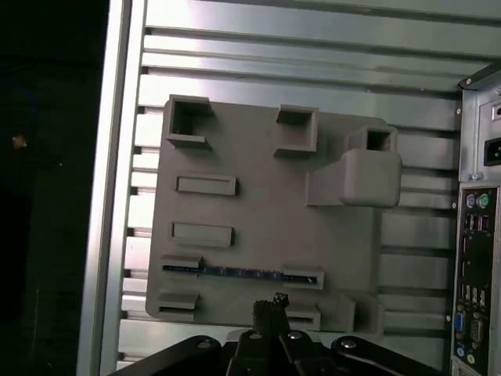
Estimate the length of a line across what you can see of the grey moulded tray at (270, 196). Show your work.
Real size ≈ 21.6 cm
Edge pixels: (155, 206), (380, 227)
Apparent size = √((380 - 155)² + (227 - 206)²) = 226 px
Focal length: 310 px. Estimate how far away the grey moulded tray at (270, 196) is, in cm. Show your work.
Depth = focal length × real size / apparent size = 310 × 21.6 / 226 = 29.6 cm
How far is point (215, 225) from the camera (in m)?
0.292
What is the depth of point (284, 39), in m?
0.310
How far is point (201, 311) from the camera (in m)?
0.292
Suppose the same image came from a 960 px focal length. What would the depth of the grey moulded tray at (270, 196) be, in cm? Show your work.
Depth = focal length × real size / apparent size = 960 × 21.6 / 226 = 91.8 cm
